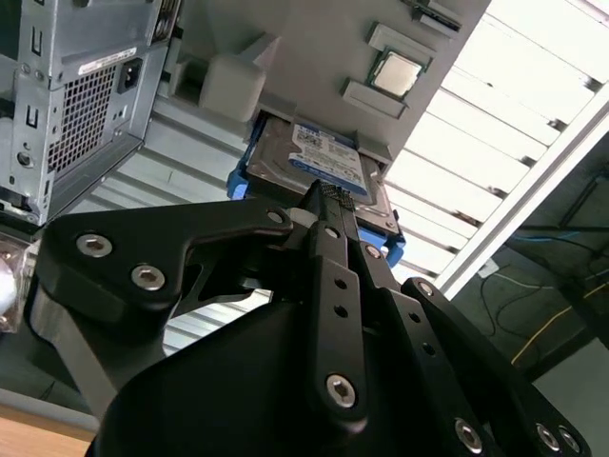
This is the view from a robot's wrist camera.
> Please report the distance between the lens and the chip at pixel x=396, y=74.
Around 31.5 cm.
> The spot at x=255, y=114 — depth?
Maybe 31.1 cm.
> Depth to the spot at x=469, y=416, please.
6.9 cm from the camera.
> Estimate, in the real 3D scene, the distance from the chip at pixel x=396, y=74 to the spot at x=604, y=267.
That's roughly 152.5 cm.
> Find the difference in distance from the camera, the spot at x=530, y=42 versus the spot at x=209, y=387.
Roughly 25.2 cm farther from the camera.
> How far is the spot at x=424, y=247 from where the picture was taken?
Maybe 42.9 cm.
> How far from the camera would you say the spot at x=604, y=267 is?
That's 138.9 cm.
